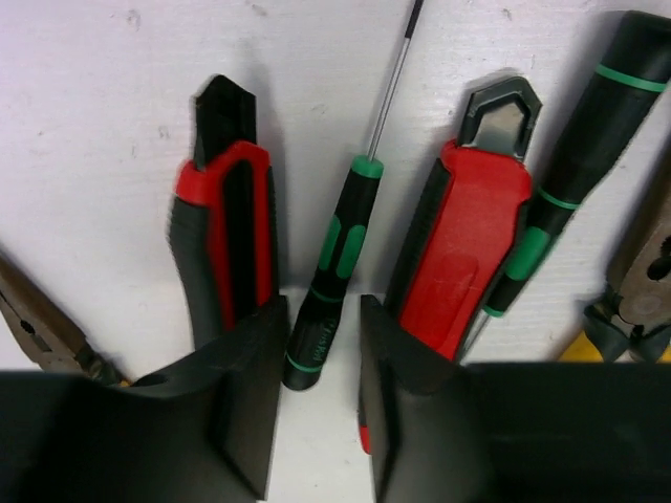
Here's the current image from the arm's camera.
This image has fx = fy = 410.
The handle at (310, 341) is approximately 0.4 in in width.
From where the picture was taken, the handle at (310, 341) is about 5.9 in away.
